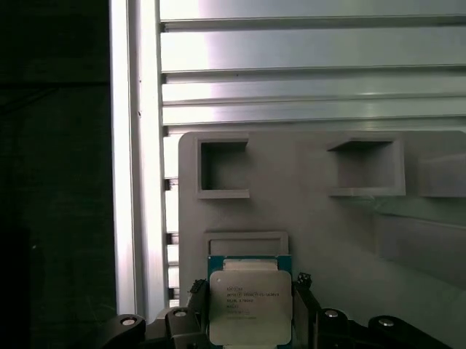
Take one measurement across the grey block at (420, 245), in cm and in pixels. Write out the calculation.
True size: about 2.9 cm
Edge pixels: (417, 269), (425, 220)
Size in the image = sqrt((425 - 417)^2 + (269 - 220)^2) = 50 px
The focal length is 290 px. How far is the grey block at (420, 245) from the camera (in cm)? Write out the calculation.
Distance from the camera = focal length * true size / size in the image = 290 * 2.9 / 50 = 16.8 cm
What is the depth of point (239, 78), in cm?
21.9
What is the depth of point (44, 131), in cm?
104.7
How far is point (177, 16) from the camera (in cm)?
21.8
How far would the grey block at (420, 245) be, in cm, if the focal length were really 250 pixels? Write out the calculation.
Distance from the camera = focal length * true size / size in the image = 250 * 2.9 / 50 = 14.5 cm
